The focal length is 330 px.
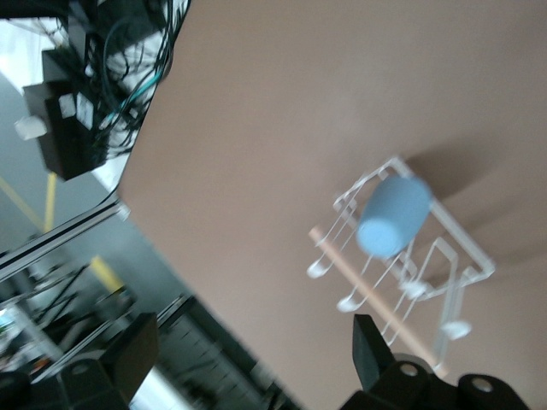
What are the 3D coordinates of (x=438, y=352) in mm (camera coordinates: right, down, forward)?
(218, 193, 440)

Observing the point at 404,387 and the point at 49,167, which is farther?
the point at 49,167

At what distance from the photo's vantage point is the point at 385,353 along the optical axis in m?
0.118

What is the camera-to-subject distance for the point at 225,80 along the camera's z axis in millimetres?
582

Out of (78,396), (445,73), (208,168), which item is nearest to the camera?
(78,396)

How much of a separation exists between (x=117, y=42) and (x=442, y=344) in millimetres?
775

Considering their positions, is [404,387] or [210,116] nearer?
[404,387]

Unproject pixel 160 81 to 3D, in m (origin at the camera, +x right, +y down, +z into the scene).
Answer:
(-0.234, -0.256, 0.664)

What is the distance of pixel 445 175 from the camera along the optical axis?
0.467 m

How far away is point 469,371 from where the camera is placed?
614 millimetres

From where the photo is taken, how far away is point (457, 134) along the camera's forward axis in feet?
1.426

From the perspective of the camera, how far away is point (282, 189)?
2.085 feet

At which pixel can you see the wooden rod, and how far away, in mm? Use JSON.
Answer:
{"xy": [375, 295], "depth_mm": 410}

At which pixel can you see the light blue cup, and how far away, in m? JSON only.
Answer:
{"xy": [393, 216], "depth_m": 0.371}

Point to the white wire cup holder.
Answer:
(467,248)

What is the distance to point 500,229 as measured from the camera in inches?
18.27

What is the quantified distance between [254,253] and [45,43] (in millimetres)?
707

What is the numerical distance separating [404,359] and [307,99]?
0.456 metres

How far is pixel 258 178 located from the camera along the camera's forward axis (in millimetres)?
655

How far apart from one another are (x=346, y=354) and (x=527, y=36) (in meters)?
0.683
